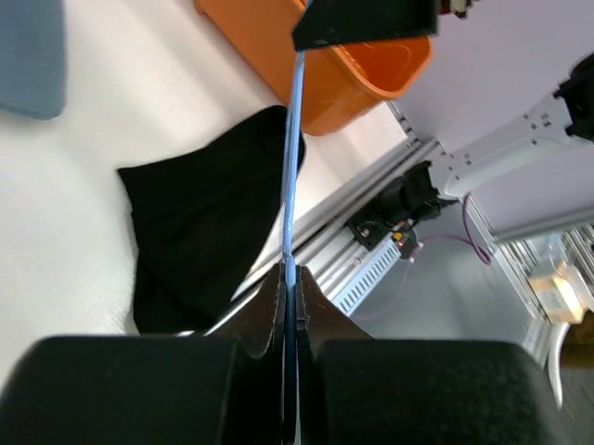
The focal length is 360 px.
the point at (196, 161) depth from viewpoint = 48.4 cm.
point-to-point distance the point at (281, 91)–the point at (335, 109) = 10.0 cm.
the point at (158, 299) z-depth = 40.2 cm.
the point at (483, 176) z distance from camera = 49.9 cm.
line length the point at (483, 176) to the point at (302, 183) = 27.0 cm.
